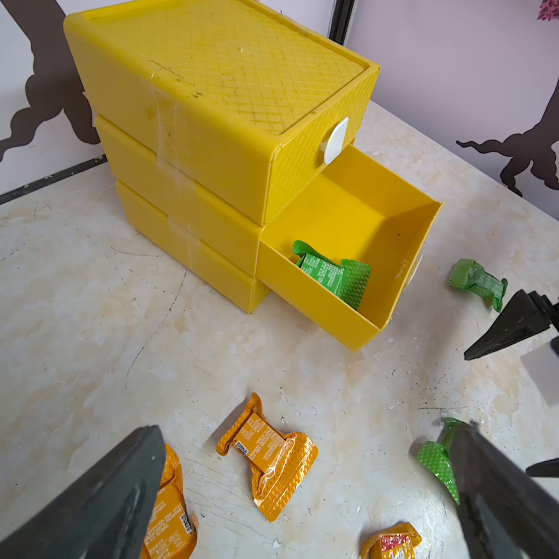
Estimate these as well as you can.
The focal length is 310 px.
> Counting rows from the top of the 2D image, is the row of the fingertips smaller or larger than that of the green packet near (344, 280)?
larger
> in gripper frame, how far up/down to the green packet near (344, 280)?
6.5cm down
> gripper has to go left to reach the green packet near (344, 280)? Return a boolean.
false
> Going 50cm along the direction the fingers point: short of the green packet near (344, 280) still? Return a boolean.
false
